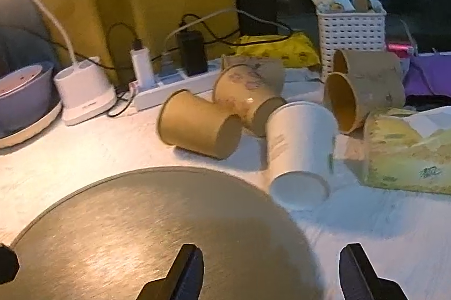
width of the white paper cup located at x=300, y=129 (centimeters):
5.6
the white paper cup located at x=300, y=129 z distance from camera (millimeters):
290
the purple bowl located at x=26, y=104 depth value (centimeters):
42.6
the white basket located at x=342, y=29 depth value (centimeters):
44.2
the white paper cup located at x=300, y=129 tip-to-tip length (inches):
3.9
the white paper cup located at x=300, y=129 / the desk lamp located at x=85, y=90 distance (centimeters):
41.5
